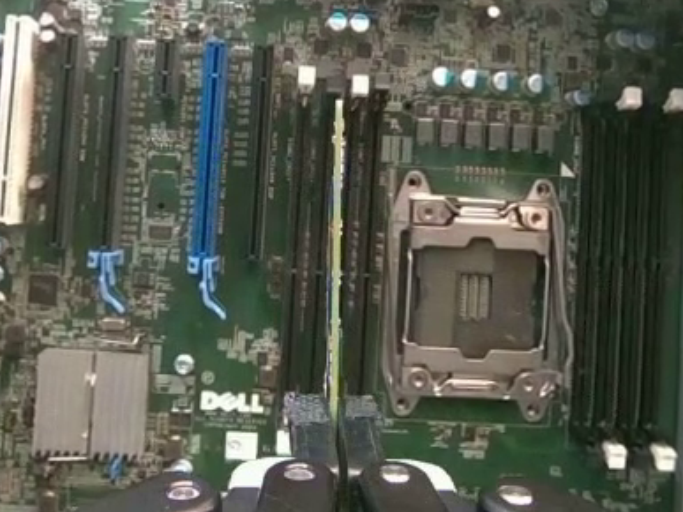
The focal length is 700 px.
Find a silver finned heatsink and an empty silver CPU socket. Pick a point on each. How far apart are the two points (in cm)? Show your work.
Silver finned heatsink: pixel (94, 401), depth ≈ 28.5 cm
Empty silver CPU socket: pixel (473, 290), depth ≈ 29.6 cm
Difference across the image ≈ 16.5 cm
Depth difference = 29.6 − 28.5 = 1.1 cm
Straight-line distance = √(difference across the image² + depth difference²) = √(16.5² + 1.1²) = 16.5 cm
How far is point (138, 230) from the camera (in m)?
0.30
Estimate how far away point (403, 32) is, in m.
0.30
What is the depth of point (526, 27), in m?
0.30
